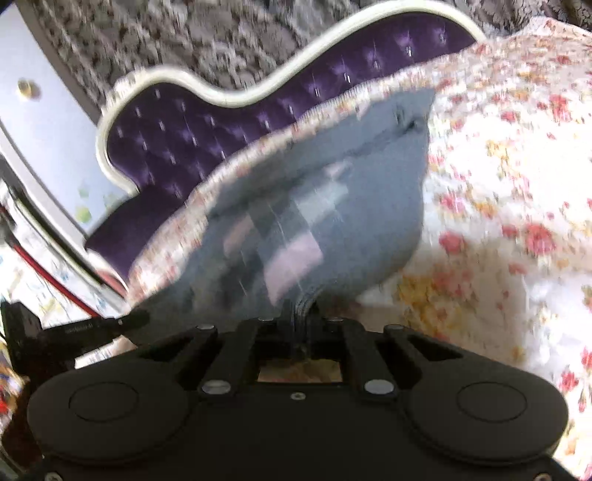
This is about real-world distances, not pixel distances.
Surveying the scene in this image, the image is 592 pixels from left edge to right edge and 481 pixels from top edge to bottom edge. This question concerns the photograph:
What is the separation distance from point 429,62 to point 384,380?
2.163 ft

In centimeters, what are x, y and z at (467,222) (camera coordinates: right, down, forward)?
(12.7, -1.6, 18.1)

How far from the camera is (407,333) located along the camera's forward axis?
0.270ft

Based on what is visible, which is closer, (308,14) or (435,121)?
(435,121)

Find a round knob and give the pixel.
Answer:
[26,87]

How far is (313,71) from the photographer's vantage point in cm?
63.0

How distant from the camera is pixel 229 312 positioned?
9.40 inches

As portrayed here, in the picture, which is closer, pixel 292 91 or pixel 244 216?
pixel 244 216

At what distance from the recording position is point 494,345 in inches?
4.28

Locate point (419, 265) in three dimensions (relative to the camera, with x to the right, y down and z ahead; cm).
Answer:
(8.2, 1.5, 17.7)

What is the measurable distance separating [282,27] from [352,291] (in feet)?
2.42

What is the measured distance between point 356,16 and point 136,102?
757 mm

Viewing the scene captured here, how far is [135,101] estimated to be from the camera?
2.453ft

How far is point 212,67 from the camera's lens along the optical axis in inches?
28.02

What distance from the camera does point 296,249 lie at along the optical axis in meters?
0.25

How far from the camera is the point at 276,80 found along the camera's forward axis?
691 millimetres

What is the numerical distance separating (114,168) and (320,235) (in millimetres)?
888

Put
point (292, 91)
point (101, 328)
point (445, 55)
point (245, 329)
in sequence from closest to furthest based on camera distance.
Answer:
point (245, 329) → point (101, 328) → point (445, 55) → point (292, 91)
